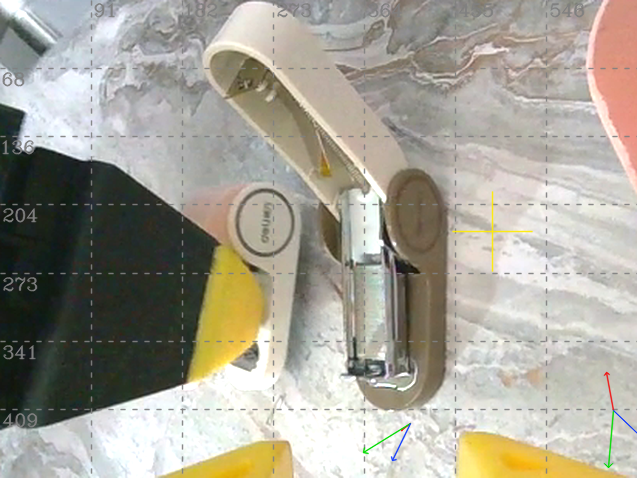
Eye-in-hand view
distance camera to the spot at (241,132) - 245 mm.
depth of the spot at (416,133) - 183 mm.
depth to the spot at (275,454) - 84 mm.
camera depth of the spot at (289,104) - 150 mm.
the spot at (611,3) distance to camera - 100 mm.
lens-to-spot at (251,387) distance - 203 mm.
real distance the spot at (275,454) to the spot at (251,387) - 122 mm.
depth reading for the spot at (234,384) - 228 mm.
